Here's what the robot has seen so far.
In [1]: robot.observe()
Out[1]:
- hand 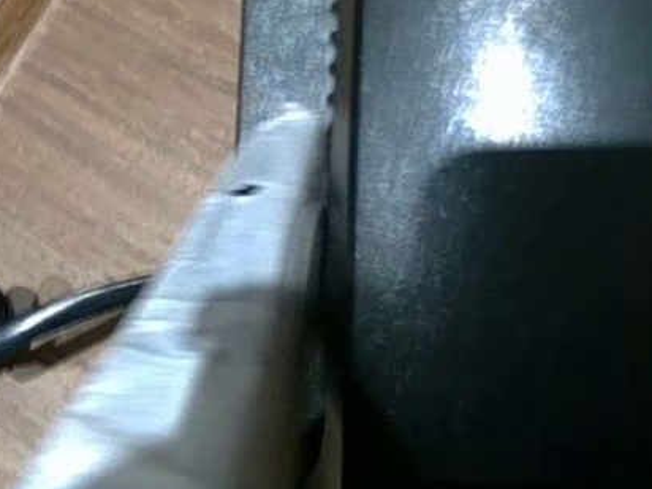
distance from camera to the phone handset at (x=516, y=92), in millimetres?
92 millimeters.
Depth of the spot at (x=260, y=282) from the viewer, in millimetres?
89 millimeters.
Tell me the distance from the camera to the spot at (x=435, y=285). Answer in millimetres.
92 millimeters.
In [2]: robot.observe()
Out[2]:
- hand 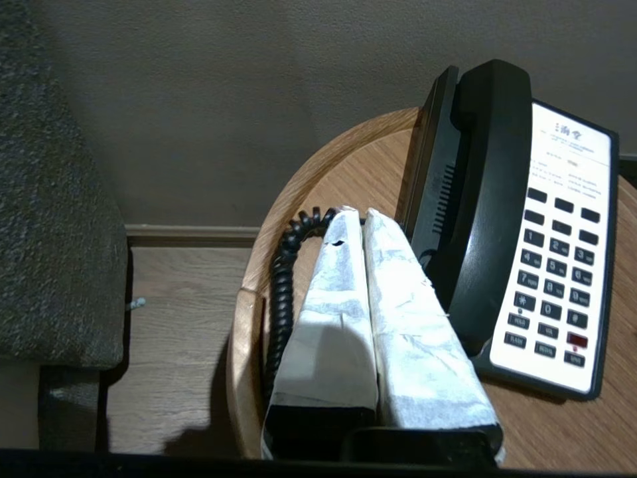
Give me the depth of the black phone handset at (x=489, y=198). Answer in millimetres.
254 millimeters.
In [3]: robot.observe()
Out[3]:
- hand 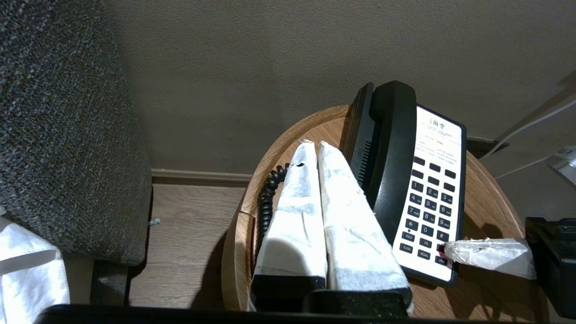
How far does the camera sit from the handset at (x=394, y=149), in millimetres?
297 millimeters.
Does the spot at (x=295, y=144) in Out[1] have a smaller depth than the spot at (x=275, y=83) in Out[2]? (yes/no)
Yes.
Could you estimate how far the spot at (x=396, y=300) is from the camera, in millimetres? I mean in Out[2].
94 millimeters.
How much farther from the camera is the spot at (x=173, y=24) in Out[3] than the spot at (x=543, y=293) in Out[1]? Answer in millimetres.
277 millimeters.
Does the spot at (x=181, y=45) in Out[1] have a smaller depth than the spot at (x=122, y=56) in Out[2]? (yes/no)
Yes.
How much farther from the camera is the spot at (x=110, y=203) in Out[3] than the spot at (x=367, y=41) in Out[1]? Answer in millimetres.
316 millimeters.
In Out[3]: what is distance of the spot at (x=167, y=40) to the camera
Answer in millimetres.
386 millimeters.
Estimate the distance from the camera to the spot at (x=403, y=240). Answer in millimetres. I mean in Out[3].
313 millimeters.
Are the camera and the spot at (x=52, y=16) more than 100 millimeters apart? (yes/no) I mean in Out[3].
Yes.
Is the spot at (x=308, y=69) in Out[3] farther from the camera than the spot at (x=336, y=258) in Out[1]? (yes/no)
Yes.
